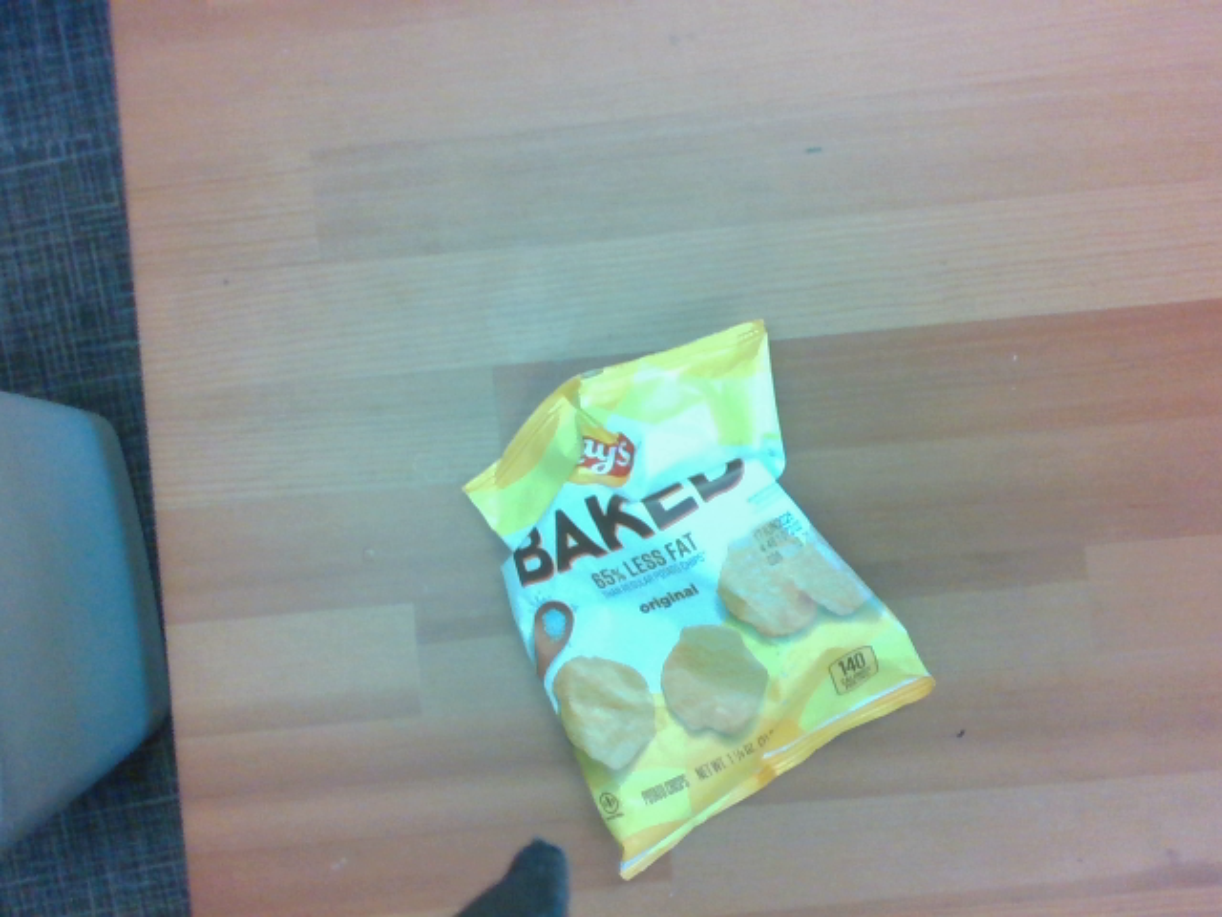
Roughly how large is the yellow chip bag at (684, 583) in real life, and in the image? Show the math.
Actual size ~ 16.4 cm
Opposite edges: (585, 375), (775, 774)
Size in pixels = sqrt((775 - 585)**2 + (774 - 375)**2) = 442 px
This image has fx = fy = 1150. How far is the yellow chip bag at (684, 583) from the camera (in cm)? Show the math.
Distance from the camera = focal length * actual size / size in pixels = 1150 * 16.4 / 442 = 42.7 cm
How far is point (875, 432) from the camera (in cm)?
46.5
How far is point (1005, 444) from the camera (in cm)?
46.4
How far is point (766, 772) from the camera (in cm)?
43.1
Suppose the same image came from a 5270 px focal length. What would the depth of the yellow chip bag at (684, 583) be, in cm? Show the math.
Distance from the camera = focal length * actual size / size in pixels = 5270 * 16.4 / 442 = 195.5 cm
